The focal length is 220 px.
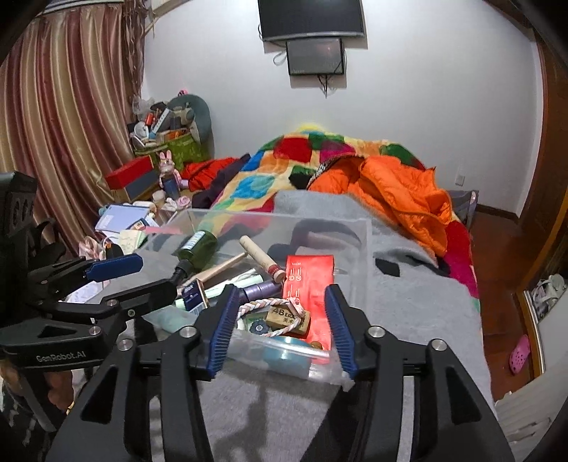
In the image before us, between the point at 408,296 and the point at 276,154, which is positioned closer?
the point at 408,296

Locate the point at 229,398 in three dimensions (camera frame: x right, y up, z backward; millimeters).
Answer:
(-45, -145, -154)

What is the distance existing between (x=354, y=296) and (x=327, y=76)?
163.1 centimetres

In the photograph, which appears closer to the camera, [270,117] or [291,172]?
[291,172]

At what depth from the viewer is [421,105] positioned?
3.771ft

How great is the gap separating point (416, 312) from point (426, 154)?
1.721 metres

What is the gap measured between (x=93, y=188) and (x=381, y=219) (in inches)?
78.20

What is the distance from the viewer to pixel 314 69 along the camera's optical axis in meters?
1.197

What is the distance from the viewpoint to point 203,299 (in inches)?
8.29

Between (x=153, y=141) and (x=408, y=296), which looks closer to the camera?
(x=408, y=296)

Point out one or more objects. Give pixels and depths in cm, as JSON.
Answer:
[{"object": "tan eraser", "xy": [284, 318], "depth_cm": 19.6}]

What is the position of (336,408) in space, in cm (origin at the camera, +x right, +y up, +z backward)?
(4.8, -14.6, -13.8)

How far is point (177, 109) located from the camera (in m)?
1.555

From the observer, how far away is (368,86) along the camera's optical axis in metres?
1.215

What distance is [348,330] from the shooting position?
7.7 centimetres

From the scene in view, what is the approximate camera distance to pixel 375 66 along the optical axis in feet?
3.600

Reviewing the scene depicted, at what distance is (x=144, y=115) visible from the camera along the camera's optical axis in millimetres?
1588

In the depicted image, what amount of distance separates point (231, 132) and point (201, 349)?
198.9cm
